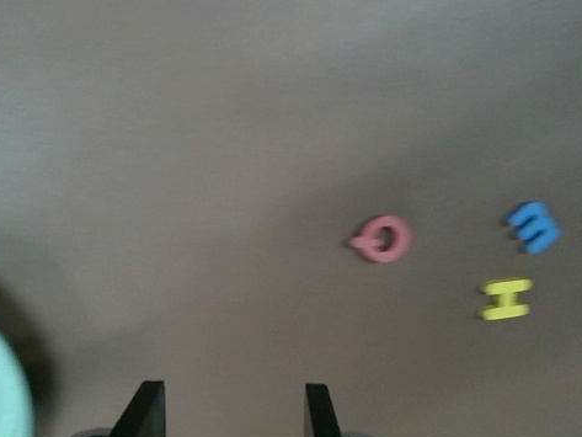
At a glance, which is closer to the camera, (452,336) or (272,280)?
(272,280)

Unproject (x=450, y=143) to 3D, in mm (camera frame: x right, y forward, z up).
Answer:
(108, 333, 51)

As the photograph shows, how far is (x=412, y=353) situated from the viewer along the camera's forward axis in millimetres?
363

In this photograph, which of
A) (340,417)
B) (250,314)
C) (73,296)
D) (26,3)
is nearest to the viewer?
(26,3)

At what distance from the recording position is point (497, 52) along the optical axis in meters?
0.33

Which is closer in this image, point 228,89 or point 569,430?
point 228,89

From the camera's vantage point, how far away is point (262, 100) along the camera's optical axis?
300 millimetres

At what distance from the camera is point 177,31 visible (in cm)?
28.1

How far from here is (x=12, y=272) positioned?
28.8 centimetres

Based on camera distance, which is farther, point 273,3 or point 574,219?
point 574,219

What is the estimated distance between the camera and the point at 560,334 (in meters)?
0.39

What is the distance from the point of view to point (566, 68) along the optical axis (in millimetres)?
338

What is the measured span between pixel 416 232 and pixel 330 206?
6.7 centimetres

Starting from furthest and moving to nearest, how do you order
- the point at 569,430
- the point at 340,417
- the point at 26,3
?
the point at 569,430
the point at 340,417
the point at 26,3

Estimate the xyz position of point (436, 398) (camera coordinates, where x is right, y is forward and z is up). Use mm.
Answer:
(115, 376, -142)

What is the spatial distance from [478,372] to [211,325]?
21.6cm

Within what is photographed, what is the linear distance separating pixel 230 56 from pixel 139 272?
14.8 cm

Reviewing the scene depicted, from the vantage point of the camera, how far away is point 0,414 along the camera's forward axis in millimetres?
296

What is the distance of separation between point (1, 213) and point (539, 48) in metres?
0.36

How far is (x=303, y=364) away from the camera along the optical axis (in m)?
0.34

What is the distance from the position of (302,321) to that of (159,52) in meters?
0.20

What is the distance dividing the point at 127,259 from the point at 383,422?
0.23m

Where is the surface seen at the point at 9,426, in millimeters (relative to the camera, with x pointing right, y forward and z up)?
(-185, 295, -137)
